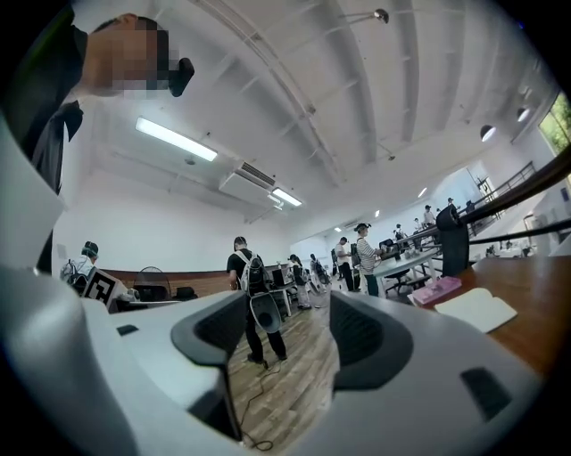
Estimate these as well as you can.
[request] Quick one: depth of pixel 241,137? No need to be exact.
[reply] ~217 cm
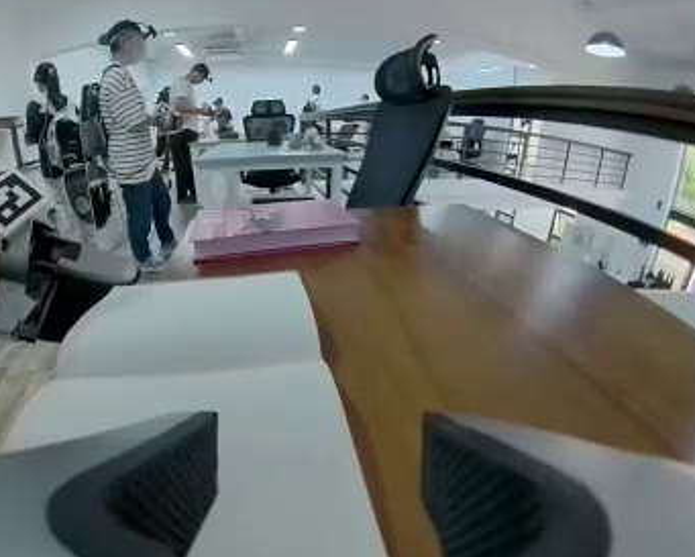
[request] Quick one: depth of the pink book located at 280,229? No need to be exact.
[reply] ~41 cm
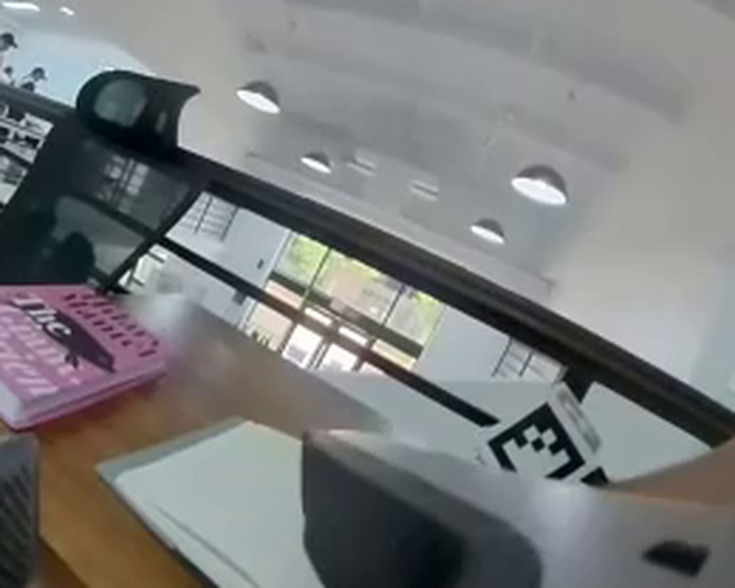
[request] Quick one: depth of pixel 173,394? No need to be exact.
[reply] ~42 cm
